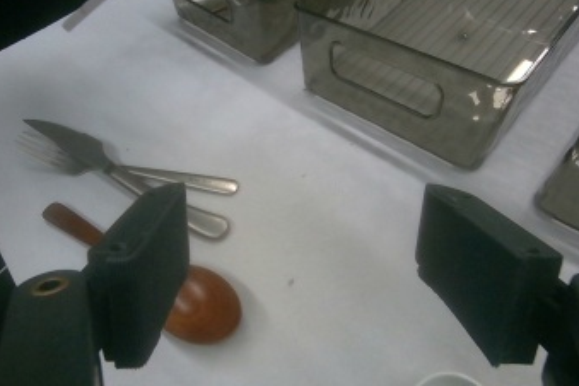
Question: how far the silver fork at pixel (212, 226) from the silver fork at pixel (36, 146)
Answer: 18.2 centimetres.

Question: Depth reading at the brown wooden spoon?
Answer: 19.9 centimetres.

